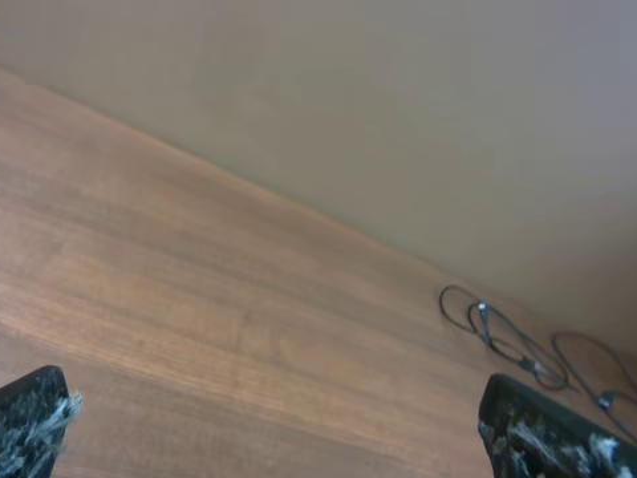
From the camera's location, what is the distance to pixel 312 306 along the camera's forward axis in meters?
0.455

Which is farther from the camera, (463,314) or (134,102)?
(463,314)

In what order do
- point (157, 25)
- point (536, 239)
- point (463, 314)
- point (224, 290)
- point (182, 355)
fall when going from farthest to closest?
point (536, 239)
point (463, 314)
point (157, 25)
point (224, 290)
point (182, 355)

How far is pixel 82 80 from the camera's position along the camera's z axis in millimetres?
533

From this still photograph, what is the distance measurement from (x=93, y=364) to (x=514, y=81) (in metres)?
0.597

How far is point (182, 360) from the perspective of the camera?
0.308 metres

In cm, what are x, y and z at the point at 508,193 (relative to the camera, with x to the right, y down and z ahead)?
(29.1, -7.0, 68.7)

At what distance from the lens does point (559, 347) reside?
28.99 inches

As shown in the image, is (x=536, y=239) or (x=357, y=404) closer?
(x=357, y=404)

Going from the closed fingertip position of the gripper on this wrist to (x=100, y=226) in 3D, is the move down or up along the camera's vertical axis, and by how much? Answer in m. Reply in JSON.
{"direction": "up", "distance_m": 0.045}

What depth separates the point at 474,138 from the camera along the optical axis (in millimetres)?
633

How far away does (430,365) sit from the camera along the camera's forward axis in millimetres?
485

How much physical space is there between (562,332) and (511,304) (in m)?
0.114

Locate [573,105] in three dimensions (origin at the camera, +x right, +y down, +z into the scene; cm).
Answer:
(35.0, -18.4, 62.2)

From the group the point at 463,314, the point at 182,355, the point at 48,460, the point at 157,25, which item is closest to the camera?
the point at 48,460

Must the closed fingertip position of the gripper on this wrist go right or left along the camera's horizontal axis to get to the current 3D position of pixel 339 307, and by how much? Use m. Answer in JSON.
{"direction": "right", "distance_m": 0.031}

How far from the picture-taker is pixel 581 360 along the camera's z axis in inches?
29.30

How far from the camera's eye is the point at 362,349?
440mm

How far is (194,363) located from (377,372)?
18.9 centimetres

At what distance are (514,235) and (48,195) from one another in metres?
0.670

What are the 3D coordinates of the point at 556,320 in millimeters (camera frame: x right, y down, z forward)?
(444, 153, 842)

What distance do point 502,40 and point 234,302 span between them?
471 mm

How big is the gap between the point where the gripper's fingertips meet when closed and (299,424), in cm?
24.9

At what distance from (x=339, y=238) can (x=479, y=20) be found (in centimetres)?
32.8

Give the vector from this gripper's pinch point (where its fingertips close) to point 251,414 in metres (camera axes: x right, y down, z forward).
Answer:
(-0.039, 0.092, 0.210)

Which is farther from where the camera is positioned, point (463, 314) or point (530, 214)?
point (530, 214)

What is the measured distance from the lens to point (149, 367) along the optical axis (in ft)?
0.948
